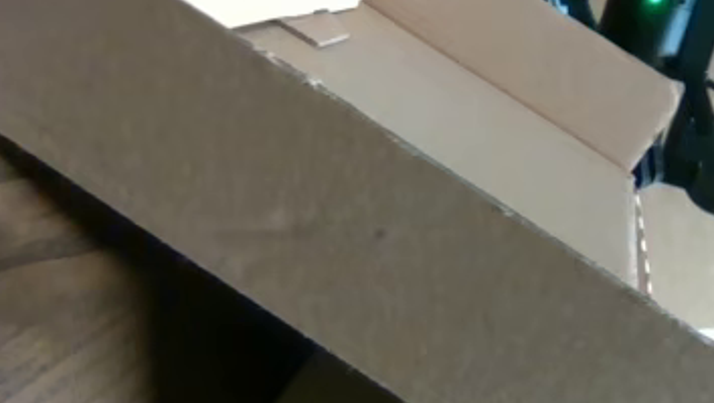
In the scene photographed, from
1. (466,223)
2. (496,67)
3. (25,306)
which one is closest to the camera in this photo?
(466,223)

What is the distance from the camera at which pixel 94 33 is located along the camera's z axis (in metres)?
0.10

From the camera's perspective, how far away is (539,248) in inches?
3.25

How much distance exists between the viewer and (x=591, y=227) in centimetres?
19.0

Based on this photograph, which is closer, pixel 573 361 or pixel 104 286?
pixel 573 361

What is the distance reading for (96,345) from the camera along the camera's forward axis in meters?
0.14

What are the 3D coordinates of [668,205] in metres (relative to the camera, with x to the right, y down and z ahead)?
(0.443, 0.005, 0.908)

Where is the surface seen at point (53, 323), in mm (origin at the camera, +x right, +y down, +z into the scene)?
(-58, 23, 128)

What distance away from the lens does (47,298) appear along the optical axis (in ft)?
0.42

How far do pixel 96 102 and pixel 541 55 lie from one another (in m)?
0.20

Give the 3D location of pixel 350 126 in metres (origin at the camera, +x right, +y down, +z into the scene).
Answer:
(-0.001, -0.009, 0.087)

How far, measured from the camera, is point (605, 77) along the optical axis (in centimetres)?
25.2

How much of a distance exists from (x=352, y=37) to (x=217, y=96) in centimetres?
15.1

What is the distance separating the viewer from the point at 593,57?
25.2 cm

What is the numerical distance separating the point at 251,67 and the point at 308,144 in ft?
0.04

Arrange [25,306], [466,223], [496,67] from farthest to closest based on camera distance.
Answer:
[496,67] > [25,306] > [466,223]

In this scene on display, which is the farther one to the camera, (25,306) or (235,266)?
(25,306)

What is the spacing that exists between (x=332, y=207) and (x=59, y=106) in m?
0.05

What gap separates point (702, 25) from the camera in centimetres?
37.6

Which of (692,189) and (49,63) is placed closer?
(49,63)

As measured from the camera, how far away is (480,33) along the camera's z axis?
0.27 metres

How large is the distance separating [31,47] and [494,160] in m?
0.13
